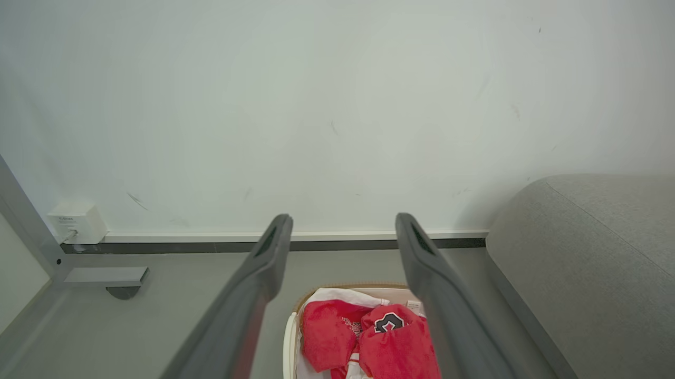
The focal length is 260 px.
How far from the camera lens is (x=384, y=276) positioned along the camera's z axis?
0.718 metres

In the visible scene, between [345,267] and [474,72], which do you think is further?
[345,267]

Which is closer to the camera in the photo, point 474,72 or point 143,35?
point 143,35

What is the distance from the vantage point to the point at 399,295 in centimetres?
51.4

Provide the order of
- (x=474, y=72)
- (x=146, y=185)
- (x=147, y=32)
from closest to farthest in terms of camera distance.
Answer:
(x=147, y=32)
(x=474, y=72)
(x=146, y=185)

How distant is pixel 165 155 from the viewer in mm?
569

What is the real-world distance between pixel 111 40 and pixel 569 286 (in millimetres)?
944

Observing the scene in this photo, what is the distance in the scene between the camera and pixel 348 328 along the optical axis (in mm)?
438

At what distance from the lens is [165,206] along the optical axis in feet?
2.100

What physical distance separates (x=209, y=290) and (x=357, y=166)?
0.482 m

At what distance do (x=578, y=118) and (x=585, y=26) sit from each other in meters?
0.216

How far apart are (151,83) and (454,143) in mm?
673

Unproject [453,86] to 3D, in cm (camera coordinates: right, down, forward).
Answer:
(25.1, -25.1, 55.4)

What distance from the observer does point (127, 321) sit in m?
0.548

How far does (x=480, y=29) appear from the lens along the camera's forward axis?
49.7 cm

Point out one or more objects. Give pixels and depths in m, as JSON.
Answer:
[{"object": "clothing", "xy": [368, 337], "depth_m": 0.407}]

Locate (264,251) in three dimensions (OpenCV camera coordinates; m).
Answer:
(-0.026, 0.018, 0.090)

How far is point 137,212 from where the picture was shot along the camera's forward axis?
25.31 inches
